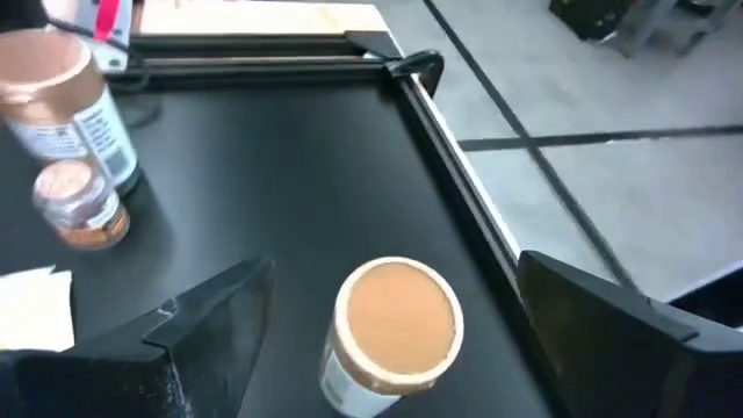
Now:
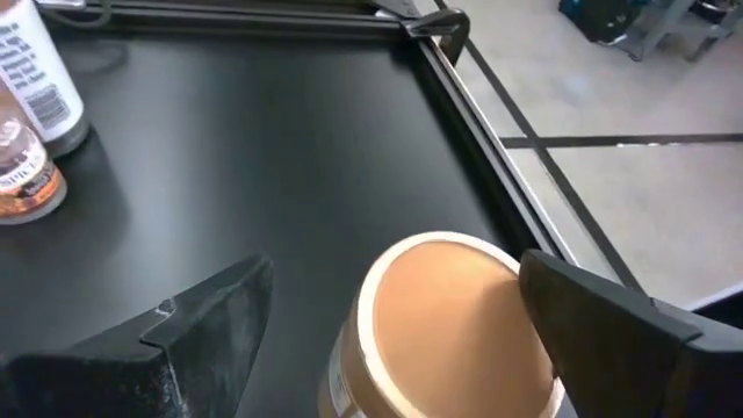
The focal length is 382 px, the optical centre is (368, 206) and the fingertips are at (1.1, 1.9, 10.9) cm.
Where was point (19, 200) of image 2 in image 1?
[102, 233]
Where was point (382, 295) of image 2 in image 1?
[352, 300]
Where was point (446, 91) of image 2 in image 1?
[422, 124]
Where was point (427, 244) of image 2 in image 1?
[387, 265]
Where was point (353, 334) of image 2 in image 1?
[335, 333]
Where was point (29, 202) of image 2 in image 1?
[108, 234]
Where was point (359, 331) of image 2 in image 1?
[338, 331]
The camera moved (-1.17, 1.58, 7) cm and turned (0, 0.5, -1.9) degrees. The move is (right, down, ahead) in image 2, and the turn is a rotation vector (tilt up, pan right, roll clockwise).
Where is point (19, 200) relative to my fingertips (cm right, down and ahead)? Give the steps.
In image 1: (102, 233)
Lens distortion: small
With the camera's turn undone = (102, 233) rotated by (0, -0.5, 1.9) degrees = (96, 224)
Disparity in x = 96 - 19 = 77 px
Pixels from centre = 96 - 368 = -272 px
Depth = (focal length * move right - pixels from centre * move ahead) / disparity = (382 * (-1.17) - (-272) * 7) / 77 = (-446.94 - (-1904)) / 77 = 1457.06 / 77 = 18.9 cm
Right of the camera ~ -17.5 cm
Down from the camera ~ -0.3 cm
From the fingertips = (right, down, depth) - fingertips = (-17.5, -0.3, 18.9) - (1.1, 1.9, 10.9) = (-18.6, -2.2, 8.0) cm
Would closing now pinch that exact spot? no
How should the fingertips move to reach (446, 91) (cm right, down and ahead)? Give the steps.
In image 1: (422, 124)
Lens distortion: small
With the camera's turn undone = (422, 124) rotated by (0, -0.5, 1.9) degrees = (421, 126)
Disparity in y = 126 - 91 = 35 px
Pixels from centre = 126 - 206 = -80 px
Depth = (focal length * move down - pixels from centre * move ahead) / disparity = (382 * 1.58 - (-80) * 7) / 35 = (603.56 - (-560)) / 35 = 1163.56 / 35 = 33.2 cm
Right of the camera = (x - centre x) * depth / focal length = (446 - 368) * 33.2 / 382 = 6.8 cm
Down from the camera = (y - centre y) * depth / focal length = (91 - 206) * 33.2 / 382 = -10.0 cm
From the fingertips = (right, down, depth) - fingertips = (6.8, -10.0, 33.2) - (1.1, 1.9, 10.9) = (5.7, -11.9, 22.3) cm
Would closing now pinch that exact spot? no
